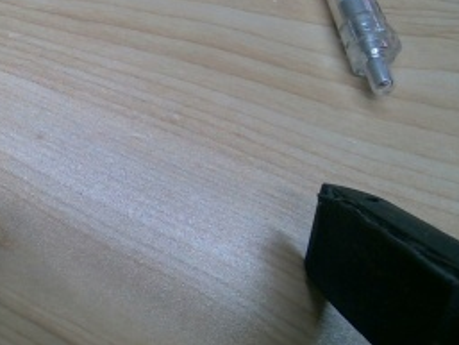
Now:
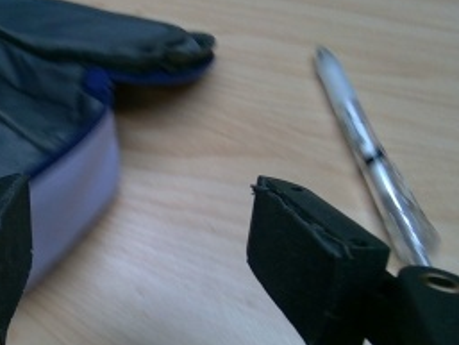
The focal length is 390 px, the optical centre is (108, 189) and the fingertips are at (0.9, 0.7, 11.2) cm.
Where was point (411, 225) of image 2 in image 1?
[370, 27]
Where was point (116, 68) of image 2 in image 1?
out of view
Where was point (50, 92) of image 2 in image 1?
out of view
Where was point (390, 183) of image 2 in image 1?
out of view
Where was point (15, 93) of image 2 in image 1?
out of view
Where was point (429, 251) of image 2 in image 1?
[388, 59]
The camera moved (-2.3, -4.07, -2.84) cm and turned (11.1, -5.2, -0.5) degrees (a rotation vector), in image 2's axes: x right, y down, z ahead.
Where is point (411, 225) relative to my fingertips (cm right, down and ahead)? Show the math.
Same point in image 1: (370, 27)
Lens distortion: small
With the camera's turn undone = (370, 27) rotated by (-11.1, 5.2, 0.5) degrees = (408, 105)
Disparity in y = 105 − 225 = -120 px
Pixels from centre = 105 − 189 = -84 px
Depth = (focal length × move down − pixels from centre × move ahead) / disparity = (390 × (-4.07) − (-84) × (-2.84)) / (-120) = (-1587.3 − 238.56) / (-120) = -1825.86 / (-120) = 15.2 cm
Right of the camera ≈ 12.0 cm
Down from the camera ≈ 1.4 cm
Offset = (right, down, depth) − fingertips = (12.0, 1.4, 15.2) − (0.9, 0.7, 11.2) = (11.1, 0.7, 4.0) cm
If I closed now, would that point be between the fingertips? no
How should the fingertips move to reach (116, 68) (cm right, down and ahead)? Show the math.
Same point in image 1: out of view, so can't triangulate
Depth by eye ≈ 19.4 cm
Right of the camera = (x − centre x) × depth / focal length = (116 − 108) × 19.4 / 390 = 0.4 cm
Down from the camera = (y − centre y) × depth / focal length = (68 − 189) × 19.4 / 390 = -6.0 cm
Offset = (right, down, depth) − fingertips = (0.4, -6.0, 19.4) − (0.9, 0.7, 11.2) = (-0.5, -6.7, 8.2) cm
If I closed now, would that point be between the fingertips? no
